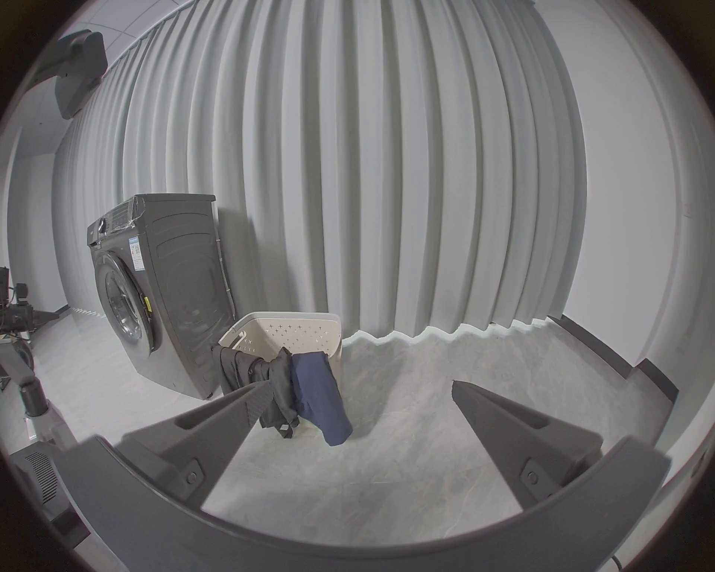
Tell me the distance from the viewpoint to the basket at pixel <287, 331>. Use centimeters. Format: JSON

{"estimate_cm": 71.7}

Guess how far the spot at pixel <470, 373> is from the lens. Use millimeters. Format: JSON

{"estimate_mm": 799}

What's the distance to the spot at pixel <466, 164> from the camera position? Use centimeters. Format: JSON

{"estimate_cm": 76.6}

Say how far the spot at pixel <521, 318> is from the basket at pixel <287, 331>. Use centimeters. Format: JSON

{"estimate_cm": 144.7}

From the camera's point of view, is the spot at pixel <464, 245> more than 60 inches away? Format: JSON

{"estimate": false}

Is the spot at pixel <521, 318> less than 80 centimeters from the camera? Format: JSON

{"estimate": false}

